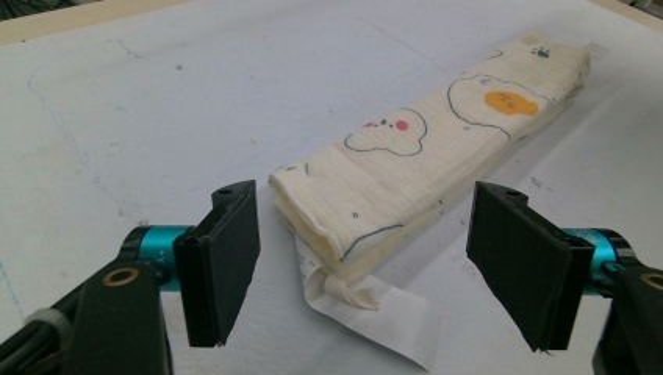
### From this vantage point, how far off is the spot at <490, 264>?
Close to 93 mm.

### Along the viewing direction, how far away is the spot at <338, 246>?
Approximately 158 mm.

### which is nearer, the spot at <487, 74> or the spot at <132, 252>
It's the spot at <132, 252>.

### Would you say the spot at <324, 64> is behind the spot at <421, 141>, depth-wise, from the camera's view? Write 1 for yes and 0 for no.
1

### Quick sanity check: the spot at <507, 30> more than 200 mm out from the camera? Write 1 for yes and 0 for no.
1

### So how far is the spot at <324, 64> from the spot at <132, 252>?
It's about 255 mm.

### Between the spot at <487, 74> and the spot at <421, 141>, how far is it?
Close to 107 mm.

